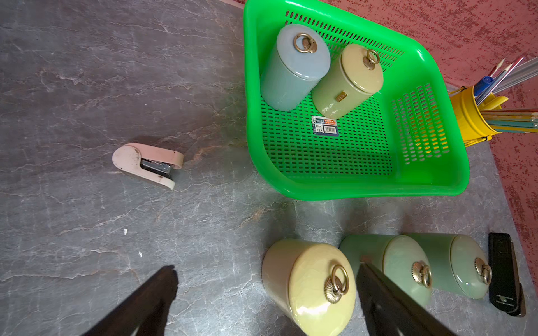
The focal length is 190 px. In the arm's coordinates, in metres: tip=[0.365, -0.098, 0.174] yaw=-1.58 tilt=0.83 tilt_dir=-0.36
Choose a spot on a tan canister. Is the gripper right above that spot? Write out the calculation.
Tan canister: at (303, 267)
Where the gripper would land: (221, 246)
Gap right in the picture ≈ 0.066 m
Gap up in the picture ≈ -0.013 m
Picture right, in the arm's axes = (cos(yaw), sin(yaw)) = (cos(-1.58), sin(-1.58)) = (-0.009, -1.000)
Picture up, in the arm's axes = (-sin(yaw), cos(yaw)) = (1.000, -0.009)
Move = gap right · picture right + gap up · picture up = 0.066 · (-0.009, -1.000) + (-0.013) · (1.000, -0.009) = (-0.014, -0.066) m
Target = tip + move = (0.365, -0.098) + (-0.014, -0.066) = (0.351, -0.164) m
Length of the move = √((-0.014)² + (-0.066)²) = 0.067 m
Lined up (within 0.02 m)? 0.067 ≥ 0.02, so no
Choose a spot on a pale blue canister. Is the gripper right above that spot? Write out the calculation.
Pale blue canister: at (299, 58)
Where the gripper would land: (221, 246)
Gap right in the picture ≈ 0.069 m
Gap up in the picture ≈ 0.211 m
Picture right, in the arm's axes = (cos(yaw), sin(yaw)) = (cos(-1.58), sin(-1.58)) = (-0.009, -1.000)
Picture up, in the arm's axes = (-sin(yaw), cos(yaw)) = (1.000, -0.009)
Move = gap right · picture right + gap up · picture up = 0.069 · (-0.009, -1.000) + 0.211 · (1.000, -0.009) = (0.210, -0.071) m
Target = tip + move = (0.365, -0.098) + (0.210, -0.071) = (0.575, -0.169) m
Length of the move = √(0.210² + (-0.071)²) = 0.222 m
Lined up (within 0.02 m)? 0.222 ≥ 0.02, so no
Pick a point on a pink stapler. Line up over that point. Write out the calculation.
Pink stapler: at (148, 162)
Where the gripper would land: (221, 246)
Gap right in the picture ≈ -0.091 m
Gap up in the picture ≈ 0.089 m
Picture right, in the arm's axes = (cos(yaw), sin(yaw)) = (cos(-1.58), sin(-1.58)) = (-0.009, -1.000)
Picture up, in the arm's axes = (-sin(yaw), cos(yaw)) = (1.000, -0.009)
Move = gap right · picture right + gap up · picture up = -0.091 · (-0.009, -1.000) + 0.089 · (1.000, -0.009) = (0.090, 0.090) m
Target = tip + move = (0.365, -0.098) + (0.090, 0.090) = (0.455, -0.008) m
Length of the move = √(0.090² + 0.090²) = 0.127 m
Lined up before the move (within 0.02 m)? 0.127 ≥ 0.02, so no
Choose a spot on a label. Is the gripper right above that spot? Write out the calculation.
Label: at (324, 125)
Where the gripper would land: (221, 246)
Gap right in the picture ≈ 0.171 m
Gap up in the picture ≈ 0.190 m
Picture right, in the arm's axes = (cos(yaw), sin(yaw)) = (cos(-1.58), sin(-1.58)) = (-0.009, -1.000)
Picture up, in the arm's axes = (-sin(yaw), cos(yaw)) = (1.000, -0.009)
Move = gap right · picture right + gap up · picture up = 0.171 · (-0.009, -1.000) + 0.190 · (1.000, -0.009) = (0.188, -0.173) m
Target = tip + move = (0.365, -0.098) + (0.188, -0.173) = (0.553, -0.271) m
Length of the move = √(0.188² + (-0.173)²) = 0.255 m
Lined up (within 0.02 m)? 0.255 ≥ 0.02, so no
